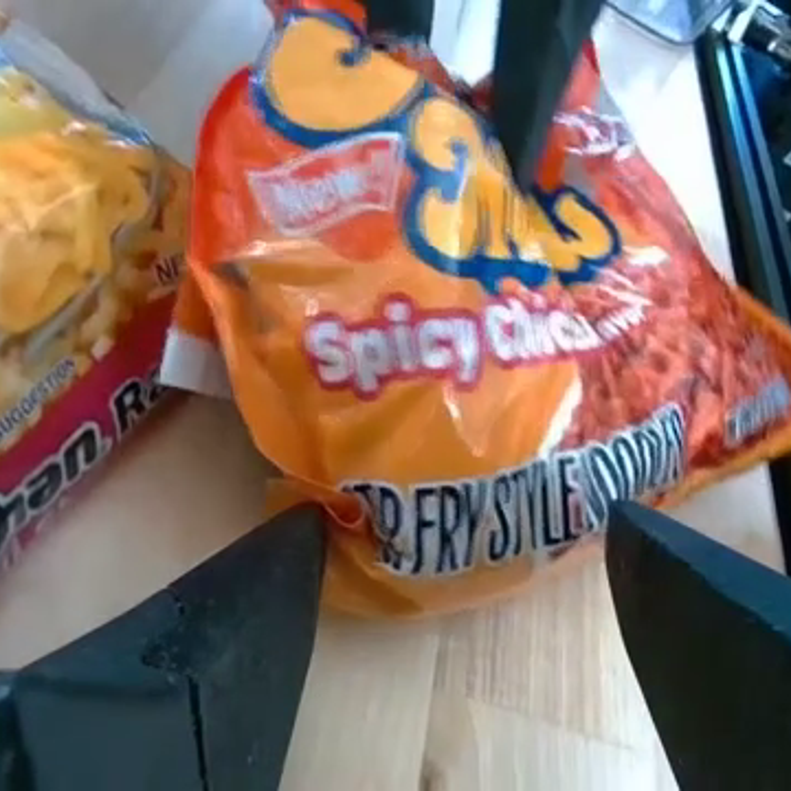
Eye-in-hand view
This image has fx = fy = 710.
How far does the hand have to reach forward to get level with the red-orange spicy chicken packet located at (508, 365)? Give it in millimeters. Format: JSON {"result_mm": 8}
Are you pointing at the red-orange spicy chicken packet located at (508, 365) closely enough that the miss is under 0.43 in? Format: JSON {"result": false}
